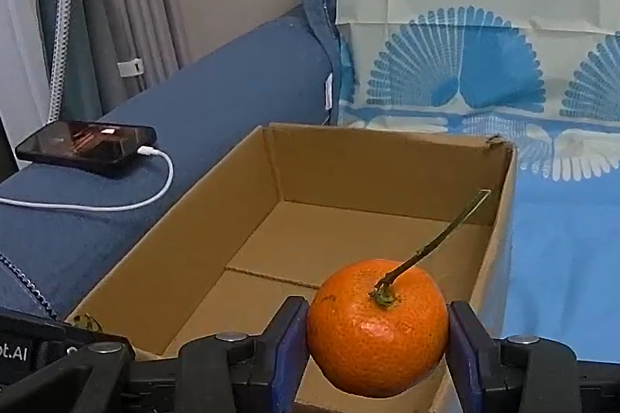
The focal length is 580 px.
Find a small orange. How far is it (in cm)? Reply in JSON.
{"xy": [373, 340], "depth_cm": 12.4}
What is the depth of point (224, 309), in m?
0.523
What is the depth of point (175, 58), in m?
1.205
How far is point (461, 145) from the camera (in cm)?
56.1
